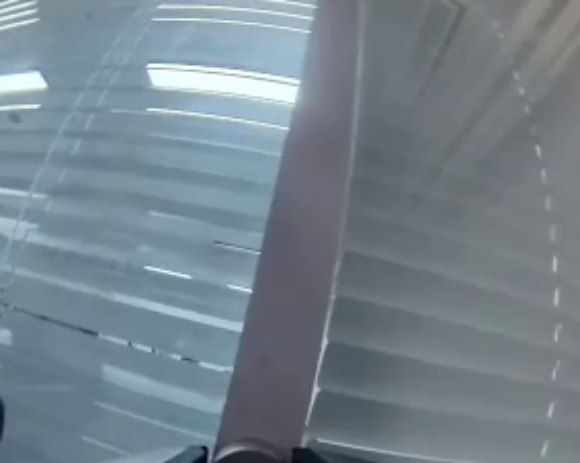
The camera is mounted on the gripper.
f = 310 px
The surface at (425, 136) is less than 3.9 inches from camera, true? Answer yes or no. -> No.
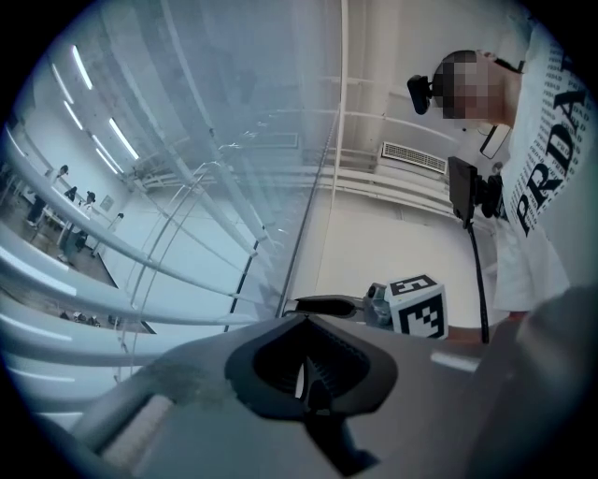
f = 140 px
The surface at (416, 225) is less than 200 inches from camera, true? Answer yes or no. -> Yes.
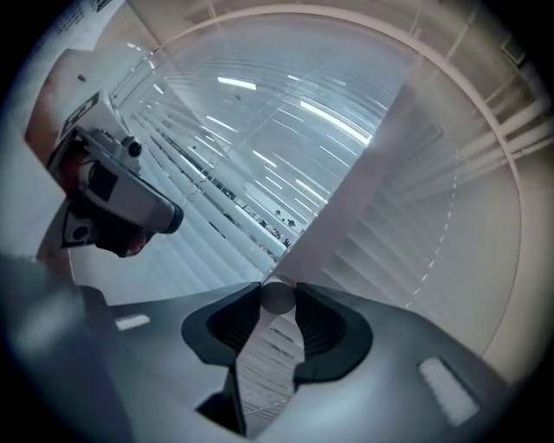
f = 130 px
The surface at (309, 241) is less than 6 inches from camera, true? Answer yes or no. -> Yes.
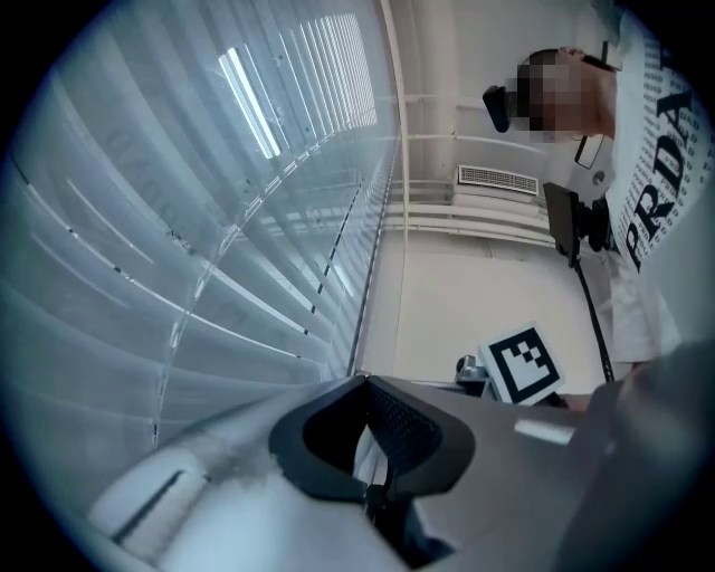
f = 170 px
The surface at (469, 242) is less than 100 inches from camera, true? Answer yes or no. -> Yes.
